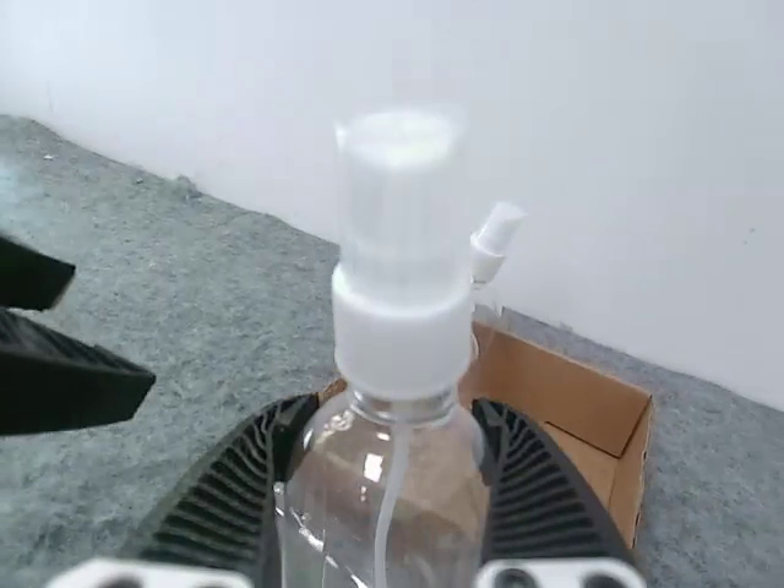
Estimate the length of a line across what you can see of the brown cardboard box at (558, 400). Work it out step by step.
Physical span ≈ 12.1 cm
Edge pixels: (492, 343), (642, 472)
Apparent span = sqrt((642 - 492)^2 + (472 - 343)^2) = 198 px
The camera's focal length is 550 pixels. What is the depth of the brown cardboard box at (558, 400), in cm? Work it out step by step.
Depth = focal length * physical span / apparent span = 550 * 12.1 / 198 = 33.6 cm
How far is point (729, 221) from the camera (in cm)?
42.2
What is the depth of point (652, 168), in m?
0.43
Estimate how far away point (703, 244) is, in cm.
43.5
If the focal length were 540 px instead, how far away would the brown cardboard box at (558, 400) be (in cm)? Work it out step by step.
Depth = focal length * physical span / apparent span = 540 * 12.1 / 198 = 33.0 cm
